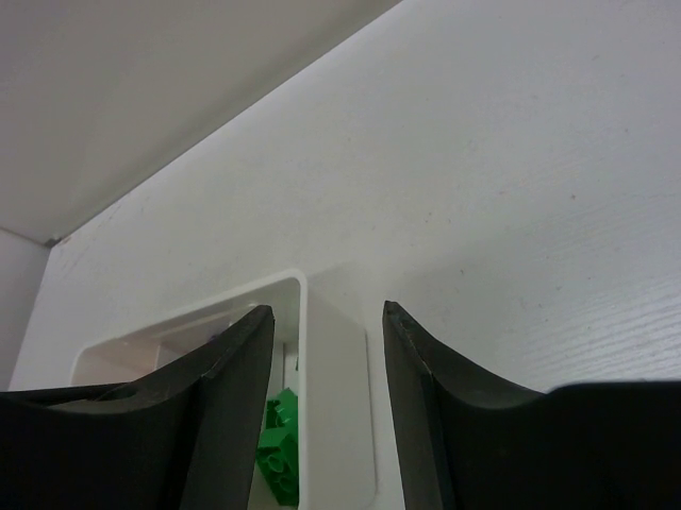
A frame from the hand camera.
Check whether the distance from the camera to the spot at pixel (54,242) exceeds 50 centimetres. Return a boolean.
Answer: true
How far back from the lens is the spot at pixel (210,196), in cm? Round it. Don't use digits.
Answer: fifty-three centimetres
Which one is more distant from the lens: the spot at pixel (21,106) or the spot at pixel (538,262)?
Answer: the spot at pixel (21,106)
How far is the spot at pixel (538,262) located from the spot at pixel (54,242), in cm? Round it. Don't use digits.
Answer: eighty-seven centimetres
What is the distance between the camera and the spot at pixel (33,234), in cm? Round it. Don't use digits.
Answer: seventy-nine centimetres
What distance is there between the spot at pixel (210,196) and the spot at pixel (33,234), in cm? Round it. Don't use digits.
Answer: forty-nine centimetres
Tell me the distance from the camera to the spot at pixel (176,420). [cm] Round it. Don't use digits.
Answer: six centimetres
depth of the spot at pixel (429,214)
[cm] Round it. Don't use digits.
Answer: thirty-three centimetres
